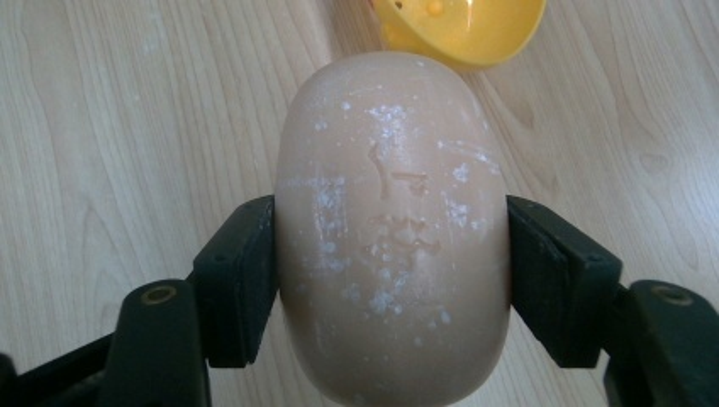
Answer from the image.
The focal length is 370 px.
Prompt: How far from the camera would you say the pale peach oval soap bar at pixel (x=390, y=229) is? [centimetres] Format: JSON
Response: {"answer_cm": 6.8}

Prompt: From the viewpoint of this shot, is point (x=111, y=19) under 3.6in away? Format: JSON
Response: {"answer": false}

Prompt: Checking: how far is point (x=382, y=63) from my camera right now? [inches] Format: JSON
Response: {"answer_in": 3.2}

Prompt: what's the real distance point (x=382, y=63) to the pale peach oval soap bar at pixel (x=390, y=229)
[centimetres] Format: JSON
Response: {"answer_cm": 3.8}

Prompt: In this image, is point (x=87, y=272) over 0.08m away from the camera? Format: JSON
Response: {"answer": true}

